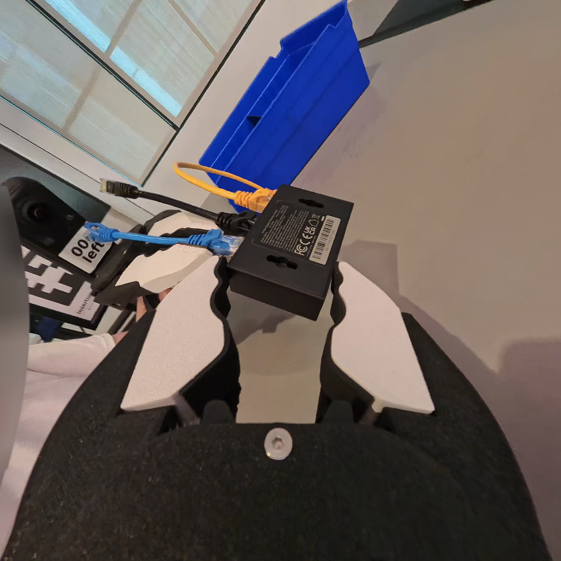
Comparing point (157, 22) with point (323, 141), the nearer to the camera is point (323, 141).
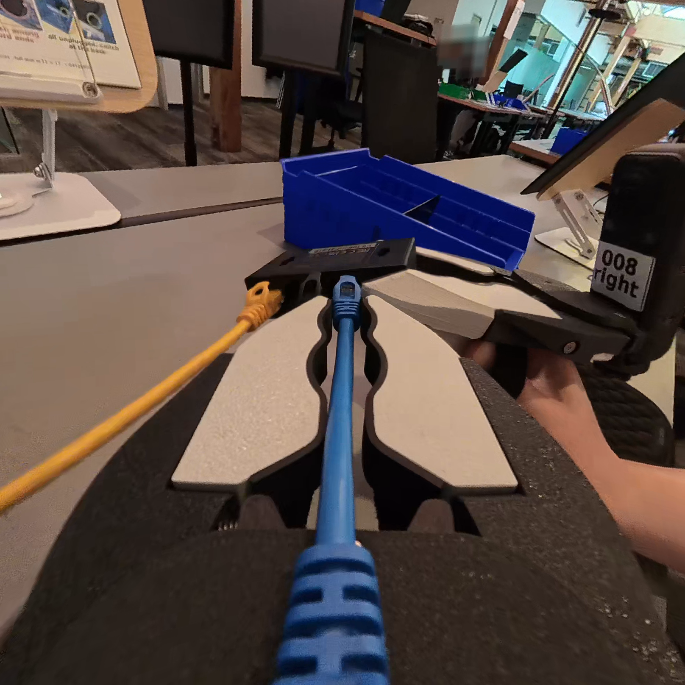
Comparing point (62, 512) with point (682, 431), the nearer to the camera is point (62, 512).
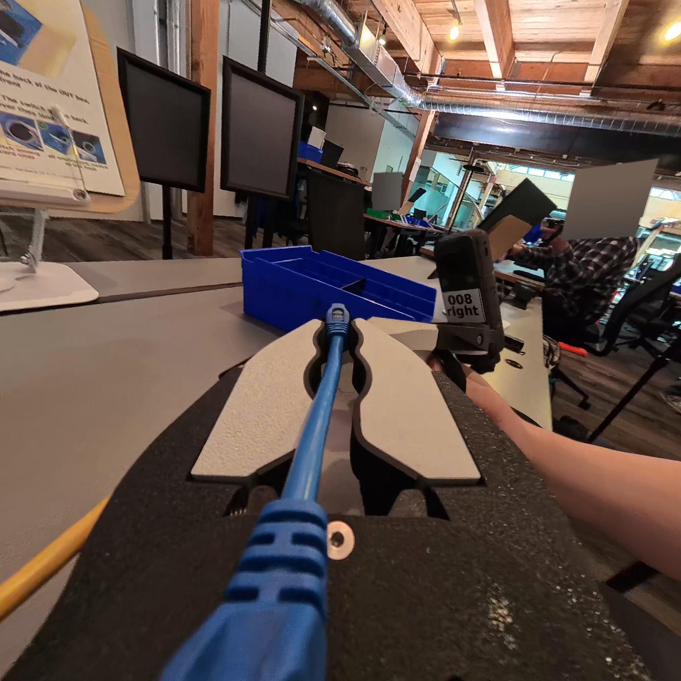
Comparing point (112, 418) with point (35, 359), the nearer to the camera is point (112, 418).
